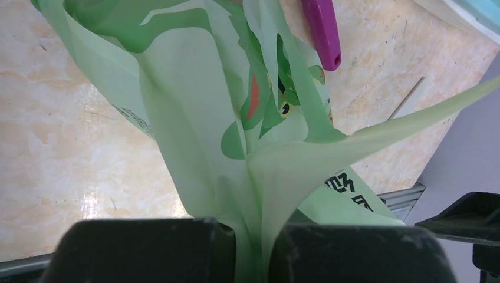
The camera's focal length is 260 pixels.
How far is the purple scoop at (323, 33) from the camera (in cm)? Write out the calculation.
Real size ≈ 2.7 cm
Edges: (312, 36), (337, 31)
Size in the image = √((337 − 312)² + (36 − 31)²) = 25 px
Distance = focal length × real size ÷ size in the image = 260 × 2.7 ÷ 25 = 28.1 cm
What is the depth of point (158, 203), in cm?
30.6
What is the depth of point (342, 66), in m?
0.35
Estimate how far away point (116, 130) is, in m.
0.24
